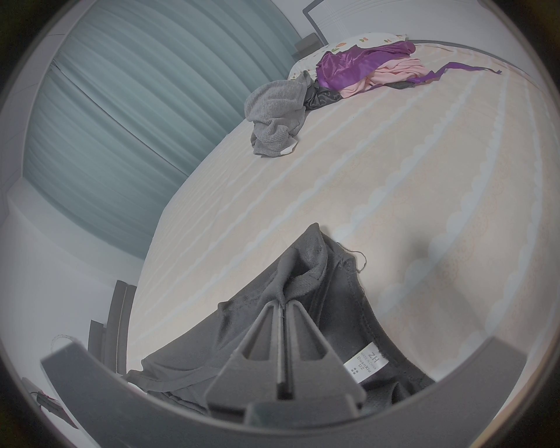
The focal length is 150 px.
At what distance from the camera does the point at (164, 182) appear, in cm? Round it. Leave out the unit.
129
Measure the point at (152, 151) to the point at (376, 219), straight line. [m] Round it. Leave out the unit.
1.73
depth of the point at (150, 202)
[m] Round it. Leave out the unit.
1.36
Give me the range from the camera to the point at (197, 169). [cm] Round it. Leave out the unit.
98
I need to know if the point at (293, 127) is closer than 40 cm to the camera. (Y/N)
Y.
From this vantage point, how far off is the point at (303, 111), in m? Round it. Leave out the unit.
0.33
